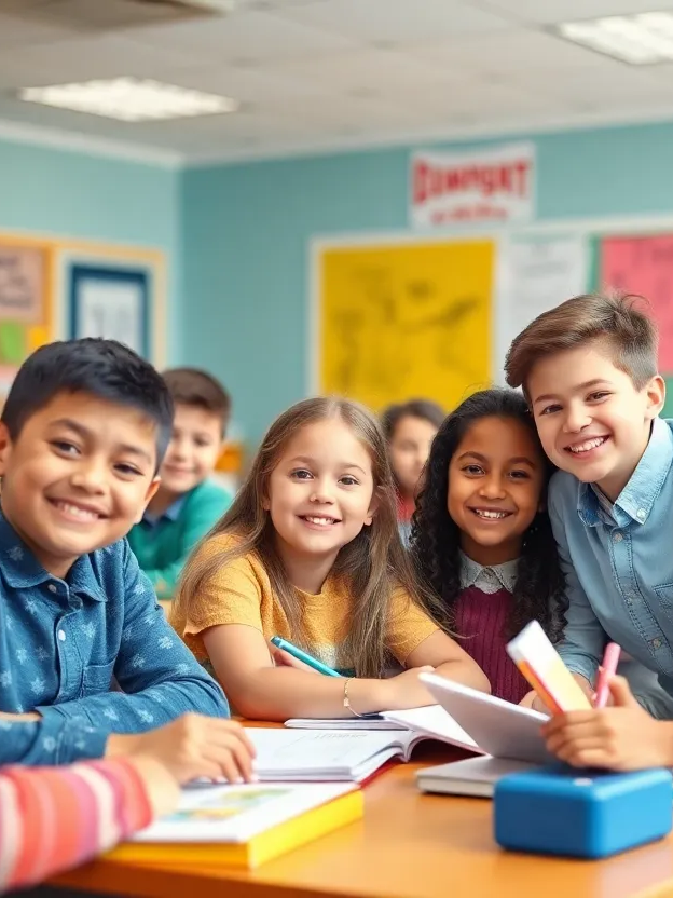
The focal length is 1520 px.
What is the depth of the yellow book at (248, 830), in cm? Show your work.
Opposite edges: (102, 857), (363, 797)
True span: about 20.6 cm
Span in pixels = sqrt((363 - 102)^2 + (857 - 797)^2) = 268 px
Depth = focal length * true span / span in pixels = 1520 * 20.6 / 268 = 116.8 cm
